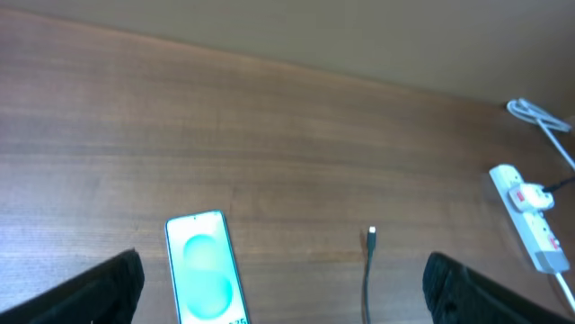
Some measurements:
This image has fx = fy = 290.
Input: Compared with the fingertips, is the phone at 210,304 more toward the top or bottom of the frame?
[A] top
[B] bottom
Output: [B] bottom
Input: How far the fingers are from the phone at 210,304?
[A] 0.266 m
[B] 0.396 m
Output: [A] 0.266 m
